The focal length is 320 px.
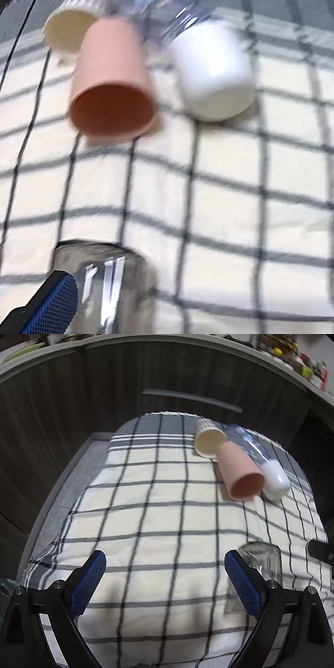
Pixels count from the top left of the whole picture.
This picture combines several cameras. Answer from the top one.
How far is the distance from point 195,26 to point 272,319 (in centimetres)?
24.0

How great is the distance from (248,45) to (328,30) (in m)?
0.11

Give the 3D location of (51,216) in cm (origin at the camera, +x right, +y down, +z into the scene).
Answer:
(-10.2, 4.2, 26.3)

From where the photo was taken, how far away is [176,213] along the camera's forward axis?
0.25 metres

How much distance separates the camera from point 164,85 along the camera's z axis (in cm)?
30.8

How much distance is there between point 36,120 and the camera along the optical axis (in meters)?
0.31

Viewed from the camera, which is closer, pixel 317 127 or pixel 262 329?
pixel 262 329

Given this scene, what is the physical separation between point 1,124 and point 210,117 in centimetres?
22.7

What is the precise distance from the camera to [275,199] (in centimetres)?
24.5

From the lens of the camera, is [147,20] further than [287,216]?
Yes

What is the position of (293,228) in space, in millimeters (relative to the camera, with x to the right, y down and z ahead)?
(99, 48, 231)

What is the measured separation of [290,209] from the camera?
239 mm

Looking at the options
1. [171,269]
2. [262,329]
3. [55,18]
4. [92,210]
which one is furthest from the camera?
[55,18]

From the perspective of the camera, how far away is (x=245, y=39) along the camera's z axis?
1.067 ft

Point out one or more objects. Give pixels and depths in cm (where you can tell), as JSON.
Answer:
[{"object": "glossy white cup", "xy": [214, 69], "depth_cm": 23.6}, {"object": "matte pink cup", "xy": [114, 82]}, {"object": "glass cup", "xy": [106, 322]}]

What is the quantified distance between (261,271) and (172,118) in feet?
0.51

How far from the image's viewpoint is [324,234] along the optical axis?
22.5 cm

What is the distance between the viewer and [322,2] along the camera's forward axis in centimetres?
34.4
